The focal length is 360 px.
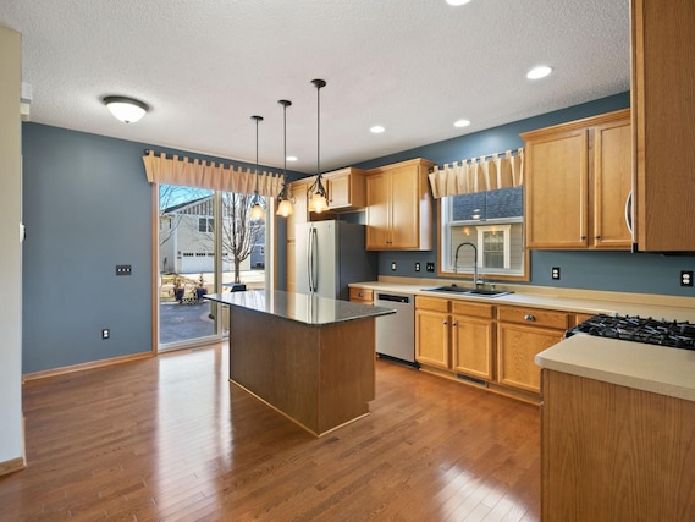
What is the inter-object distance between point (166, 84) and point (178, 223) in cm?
234

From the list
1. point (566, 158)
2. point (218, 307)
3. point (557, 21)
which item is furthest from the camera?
point (218, 307)

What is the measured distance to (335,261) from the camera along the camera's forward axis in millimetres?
4514

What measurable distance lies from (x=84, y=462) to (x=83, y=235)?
2677 mm

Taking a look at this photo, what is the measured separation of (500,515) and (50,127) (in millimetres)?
5126

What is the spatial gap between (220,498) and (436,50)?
300 centimetres

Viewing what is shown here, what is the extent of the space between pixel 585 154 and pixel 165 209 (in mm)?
4689

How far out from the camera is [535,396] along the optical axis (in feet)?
9.94

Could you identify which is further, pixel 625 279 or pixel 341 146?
pixel 341 146

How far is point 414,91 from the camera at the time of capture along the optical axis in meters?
2.98

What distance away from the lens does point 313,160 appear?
16.9ft

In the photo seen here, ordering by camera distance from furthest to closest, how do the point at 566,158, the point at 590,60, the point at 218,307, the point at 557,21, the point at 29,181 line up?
1. the point at 218,307
2. the point at 29,181
3. the point at 566,158
4. the point at 590,60
5. the point at 557,21

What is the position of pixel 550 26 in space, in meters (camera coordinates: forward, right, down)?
(2.16, 1.22, -1.41)

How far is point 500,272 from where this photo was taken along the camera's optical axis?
390 centimetres

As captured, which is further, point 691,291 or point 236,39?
point 691,291

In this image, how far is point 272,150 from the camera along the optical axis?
467 cm

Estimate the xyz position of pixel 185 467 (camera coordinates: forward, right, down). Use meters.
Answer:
(2.16, -0.99, 1.26)

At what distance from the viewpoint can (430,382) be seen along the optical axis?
3583mm

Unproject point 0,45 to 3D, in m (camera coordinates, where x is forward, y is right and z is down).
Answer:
(2.10, -2.07, -1.28)

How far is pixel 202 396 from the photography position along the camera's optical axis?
10.5 feet

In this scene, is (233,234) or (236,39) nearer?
(236,39)

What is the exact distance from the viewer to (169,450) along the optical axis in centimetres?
234

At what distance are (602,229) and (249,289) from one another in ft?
15.0
